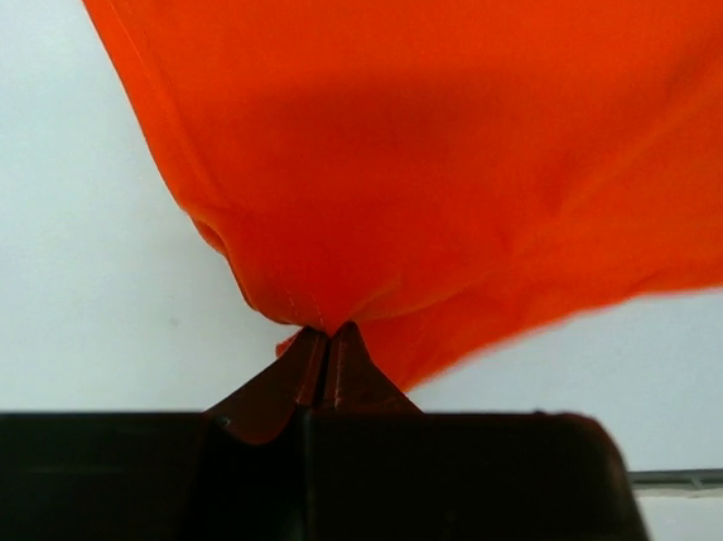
Which of the spot at pixel (718,360) and the spot at pixel (418,57) is at the front, depth-wise?
Answer:
Between the spot at pixel (418,57) and the spot at pixel (718,360), the nearer to the camera turns out to be the spot at pixel (418,57).
What's the z-distance of the spot at pixel (713,325) from the camera? Roughly is fine.
Answer:
In this image, the depth of the spot at pixel (713,325) is roughly 23 centimetres.
hey which is further back, the spot at pixel (511,1) or the spot at pixel (487,323)
Answer:
Out of the spot at pixel (511,1) and the spot at pixel (487,323), the one further from the camera is the spot at pixel (487,323).
How long would a straight line from the spot at pixel (718,360) to the spot at pixel (511,1) be? Roughly is fine.
Answer:
The straight-line distance between the spot at pixel (718,360) and the spot at pixel (511,1) is 20 centimetres.
depth from camera for the spot at pixel (107,380)
Roughly is fine.
Answer:
The camera is separated from the spot at pixel (107,380) by 27 centimetres.
What's the depth to the spot at pixel (712,397)? Roughly is fine.
Answer:
The spot at pixel (712,397) appears at a camera distance of 26 centimetres.
how far away is the spot at pixel (418,57) from the spot at pixel (712,397)
Roughly is fine.
Answer:
The 3D distance between the spot at pixel (712,397) and the spot at pixel (418,57) comes to 23 centimetres.
